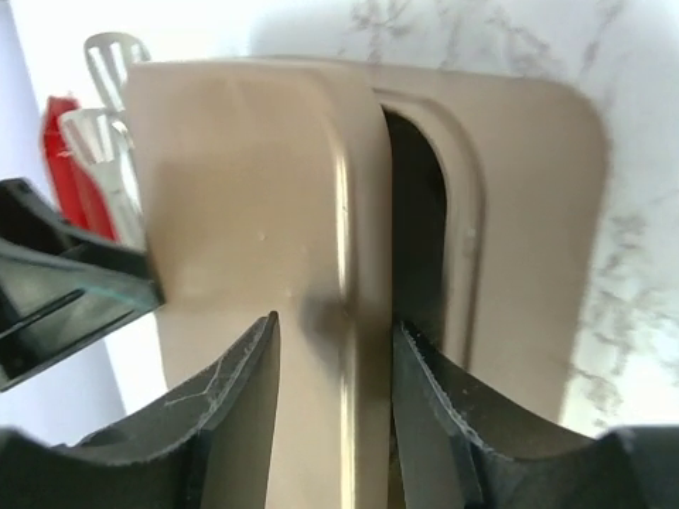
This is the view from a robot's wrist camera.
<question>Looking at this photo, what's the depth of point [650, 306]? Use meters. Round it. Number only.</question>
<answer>0.15</answer>
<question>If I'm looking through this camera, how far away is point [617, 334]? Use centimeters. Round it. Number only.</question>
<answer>16</answer>
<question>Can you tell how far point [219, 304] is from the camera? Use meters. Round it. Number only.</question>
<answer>0.20</answer>
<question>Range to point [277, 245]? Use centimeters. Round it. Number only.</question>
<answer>15</answer>
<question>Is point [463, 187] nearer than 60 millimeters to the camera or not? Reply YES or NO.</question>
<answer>NO</answer>
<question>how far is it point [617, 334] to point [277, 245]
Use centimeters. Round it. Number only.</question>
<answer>10</answer>
